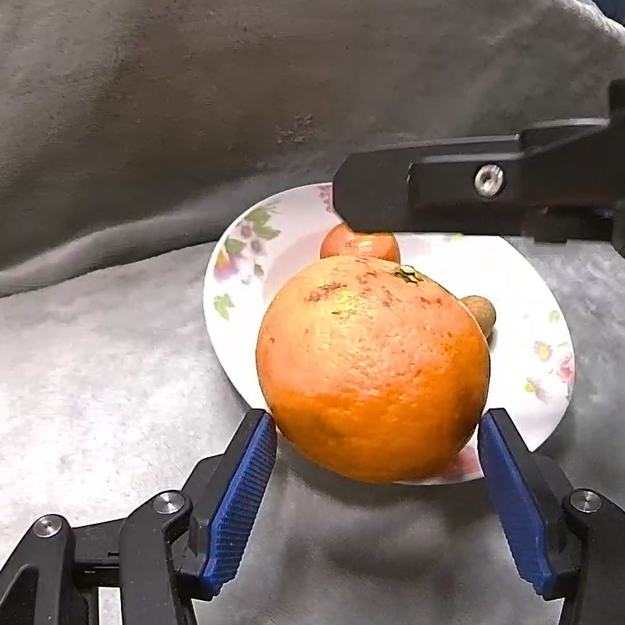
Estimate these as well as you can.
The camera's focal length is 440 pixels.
Query: What distance is the large orange at [371, 363] from the camera at?
Result: 97 mm, roughly.
Query: Would a 40 mm slot accommodate the large orange at [371, 363] widthwise? Answer yes or no.
Result: no
Query: between the plate and the grey blanket at [73, 62] which is further from camera
Result: Probably the plate.
Query: Report the point-to-point distance between the plate at [281, 231] and the grey blanket at [73, 62].
Result: About 132 mm apart.
